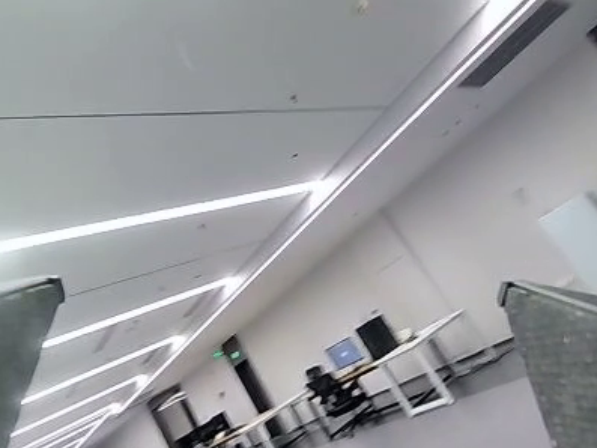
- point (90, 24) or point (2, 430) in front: point (2, 430)
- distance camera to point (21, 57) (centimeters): 184.4
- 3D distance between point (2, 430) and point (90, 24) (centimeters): 214.8
